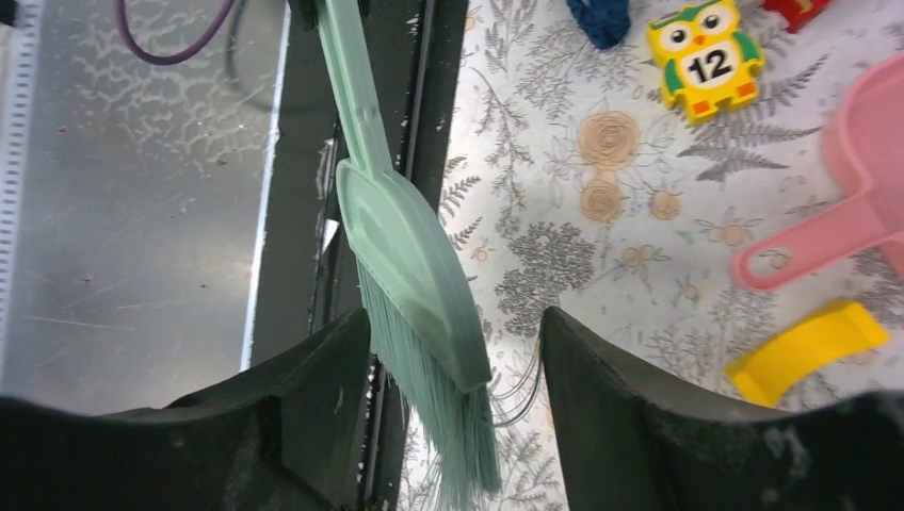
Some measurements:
To stretch a string straight from the camera to one object, which needs the shorter string, the green brush near column 424, row 302 or the pink dustpan near column 861, row 224?
Answer:
the green brush
With two side-by-side cameras at this spot, which would have the bigger pixel offset between views: the pink dustpan near column 861, row 224 or the green brush near column 424, row 302?
Answer:
the green brush
From the camera's view, which way should the gripper move to get away from the pink dustpan near column 861, row 224: left or right?
Answer:
left
I want to add a text label beside the pink dustpan near column 861, row 224 on its side facing the gripper. Should it go to the right or left of the pink dustpan near column 861, row 224?
Answer:
left
